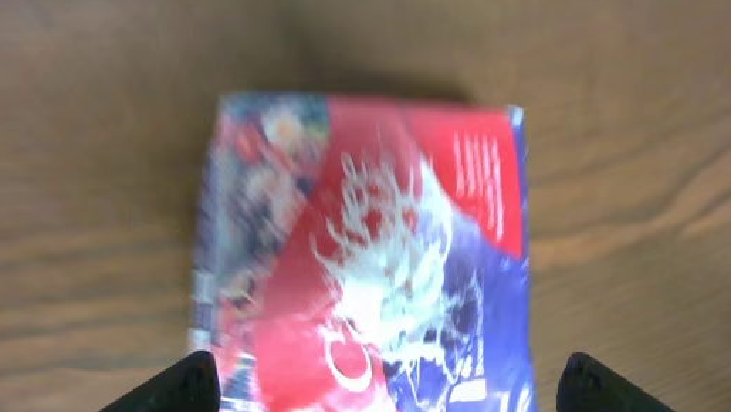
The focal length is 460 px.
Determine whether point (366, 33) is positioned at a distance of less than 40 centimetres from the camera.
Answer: Yes
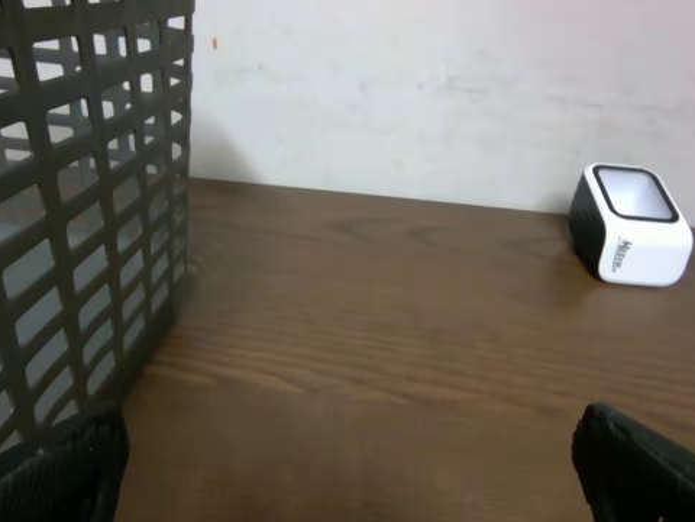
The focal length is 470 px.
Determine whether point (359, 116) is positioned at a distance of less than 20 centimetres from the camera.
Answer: No
